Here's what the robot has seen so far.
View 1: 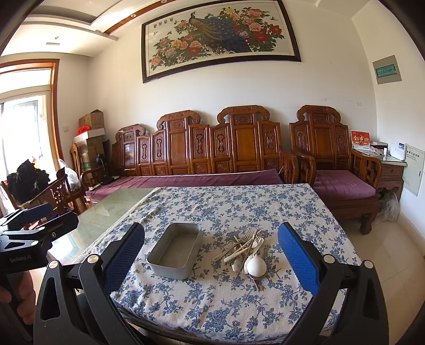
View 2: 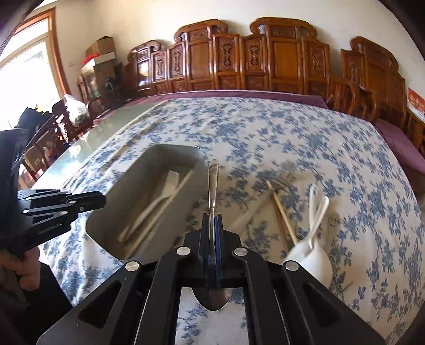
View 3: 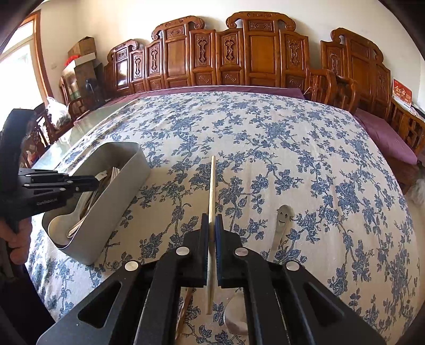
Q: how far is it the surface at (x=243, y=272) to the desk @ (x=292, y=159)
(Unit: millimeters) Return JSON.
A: {"value_mm": 244}
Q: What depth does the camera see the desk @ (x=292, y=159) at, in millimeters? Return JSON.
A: {"value_mm": 261}
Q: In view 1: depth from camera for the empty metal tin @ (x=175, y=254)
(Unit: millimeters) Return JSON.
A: {"value_mm": 480}
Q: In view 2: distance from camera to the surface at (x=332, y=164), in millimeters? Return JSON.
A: {"value_mm": 271}
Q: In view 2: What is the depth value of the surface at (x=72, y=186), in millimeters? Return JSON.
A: {"value_mm": 343}
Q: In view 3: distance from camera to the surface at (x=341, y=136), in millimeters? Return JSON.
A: {"value_mm": 306}
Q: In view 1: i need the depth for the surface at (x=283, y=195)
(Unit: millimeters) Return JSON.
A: {"value_mm": 779}
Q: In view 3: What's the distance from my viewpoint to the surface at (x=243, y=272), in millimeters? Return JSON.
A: {"value_mm": 69}
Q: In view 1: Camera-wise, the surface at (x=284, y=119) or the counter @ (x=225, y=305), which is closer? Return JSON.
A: {"value": "counter @ (x=225, y=305)"}
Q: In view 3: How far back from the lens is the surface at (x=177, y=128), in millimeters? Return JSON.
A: {"value_mm": 382}
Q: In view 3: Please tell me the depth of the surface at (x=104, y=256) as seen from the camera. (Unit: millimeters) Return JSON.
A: {"value_mm": 167}
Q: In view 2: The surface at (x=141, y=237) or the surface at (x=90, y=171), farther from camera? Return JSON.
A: {"value": "surface at (x=90, y=171)"}
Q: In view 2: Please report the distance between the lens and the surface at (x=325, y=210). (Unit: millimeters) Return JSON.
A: {"value_mm": 200}
